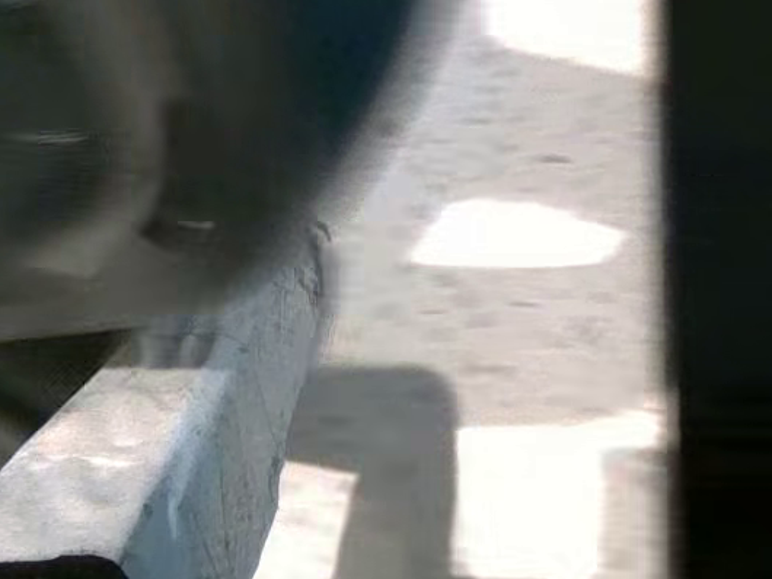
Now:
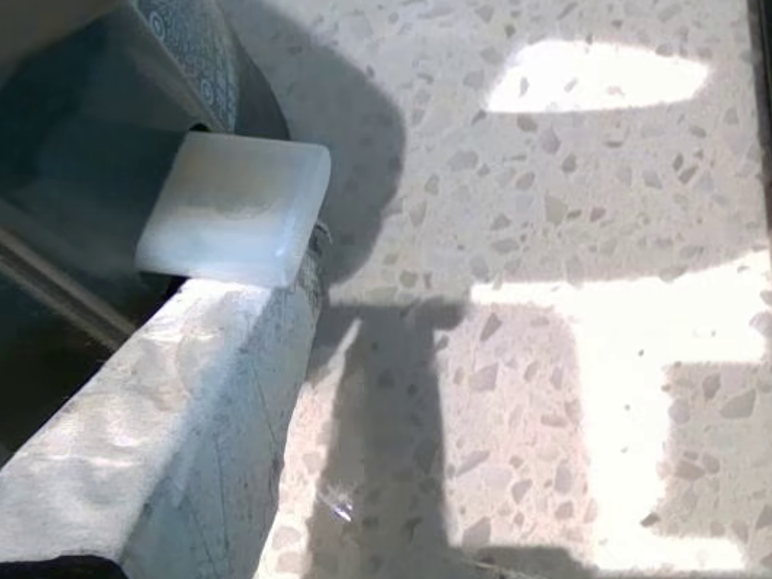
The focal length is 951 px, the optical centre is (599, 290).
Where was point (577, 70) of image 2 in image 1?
[496, 230]
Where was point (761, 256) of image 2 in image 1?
[654, 414]
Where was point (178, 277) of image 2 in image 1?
hidden
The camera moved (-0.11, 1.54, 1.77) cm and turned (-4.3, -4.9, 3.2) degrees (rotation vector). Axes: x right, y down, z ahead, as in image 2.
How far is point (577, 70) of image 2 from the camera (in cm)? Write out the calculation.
In image 1: (496, 230)
Lens distortion: small
Corrected for the turn = (496, 230) rotated by (4.3, 4.9, -3.2) degrees = (572, 162)
Shift in y = 162 − 70 = 92 px
Pixels from centre = 162 − 290 = -128 px
Depth = (focal length × move down − pixels from centre × move ahead) / shift = (951 × 1.54 − (-128) × 1.77) / 92 = (1464.54 − (-226.56)) / 92 = 1691.1 / 92 = 18.4 cm
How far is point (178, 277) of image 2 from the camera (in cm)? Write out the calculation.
In image 1: hidden, so can't triangulate
Estimated depth ≈ 10.7 cm
